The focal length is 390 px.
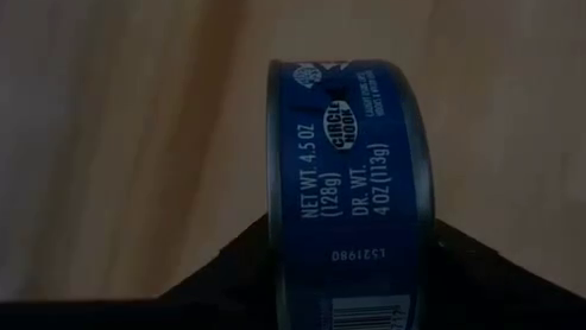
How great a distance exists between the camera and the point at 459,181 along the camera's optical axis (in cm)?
20.3

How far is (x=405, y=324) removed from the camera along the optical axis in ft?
0.27

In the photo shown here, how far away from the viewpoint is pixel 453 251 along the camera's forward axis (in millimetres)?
75

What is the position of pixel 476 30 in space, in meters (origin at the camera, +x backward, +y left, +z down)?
(-0.201, -0.099, -0.073)

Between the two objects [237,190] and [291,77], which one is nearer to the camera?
[291,77]

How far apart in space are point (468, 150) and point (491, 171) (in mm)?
16

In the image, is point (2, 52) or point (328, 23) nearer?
point (328, 23)

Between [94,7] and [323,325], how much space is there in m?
0.28

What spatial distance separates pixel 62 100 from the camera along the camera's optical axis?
0.28m

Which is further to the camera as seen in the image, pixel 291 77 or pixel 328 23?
pixel 328 23

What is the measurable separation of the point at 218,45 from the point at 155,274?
0.506 ft

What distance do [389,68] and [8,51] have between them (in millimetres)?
318

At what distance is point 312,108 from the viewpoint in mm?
84

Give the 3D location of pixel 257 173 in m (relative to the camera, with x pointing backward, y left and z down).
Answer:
(-0.237, 0.021, 0.005)

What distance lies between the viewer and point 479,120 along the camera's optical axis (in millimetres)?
200

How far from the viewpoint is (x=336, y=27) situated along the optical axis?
22.4 cm

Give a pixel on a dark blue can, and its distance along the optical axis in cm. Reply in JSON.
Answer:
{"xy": [347, 200], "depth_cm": 7.6}

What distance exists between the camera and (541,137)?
19.1cm
